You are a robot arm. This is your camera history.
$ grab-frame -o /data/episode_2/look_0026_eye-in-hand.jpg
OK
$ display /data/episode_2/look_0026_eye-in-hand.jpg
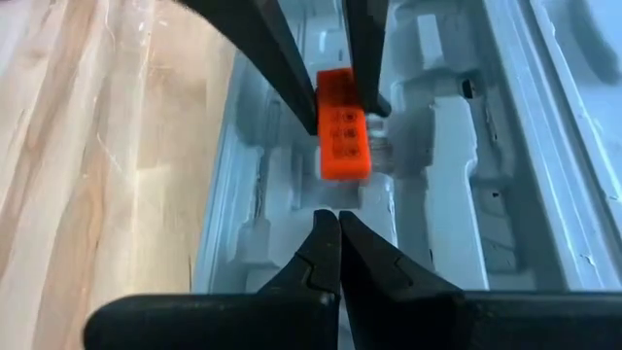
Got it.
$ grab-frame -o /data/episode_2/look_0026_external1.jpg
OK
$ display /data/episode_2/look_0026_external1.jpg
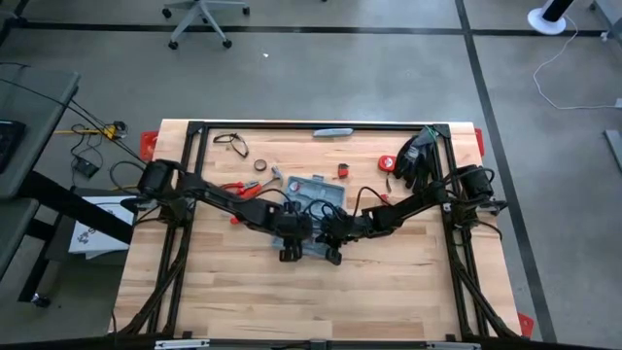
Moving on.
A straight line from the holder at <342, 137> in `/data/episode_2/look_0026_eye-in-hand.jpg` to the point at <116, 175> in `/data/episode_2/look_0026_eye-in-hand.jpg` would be 13.6 cm long.
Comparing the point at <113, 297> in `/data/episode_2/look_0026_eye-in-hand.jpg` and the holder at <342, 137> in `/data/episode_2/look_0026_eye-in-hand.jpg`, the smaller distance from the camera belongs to the holder at <342, 137> in `/data/episode_2/look_0026_eye-in-hand.jpg`.
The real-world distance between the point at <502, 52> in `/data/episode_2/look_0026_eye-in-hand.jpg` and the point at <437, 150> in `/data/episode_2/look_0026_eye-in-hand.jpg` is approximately 5.4 cm.
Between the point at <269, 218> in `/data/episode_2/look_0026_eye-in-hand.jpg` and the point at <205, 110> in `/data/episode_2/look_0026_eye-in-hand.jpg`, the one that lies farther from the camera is the point at <205, 110> in `/data/episode_2/look_0026_eye-in-hand.jpg`.
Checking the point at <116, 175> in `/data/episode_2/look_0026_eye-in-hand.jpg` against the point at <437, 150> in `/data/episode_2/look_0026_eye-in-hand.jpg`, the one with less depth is the point at <437, 150> in `/data/episode_2/look_0026_eye-in-hand.jpg`.
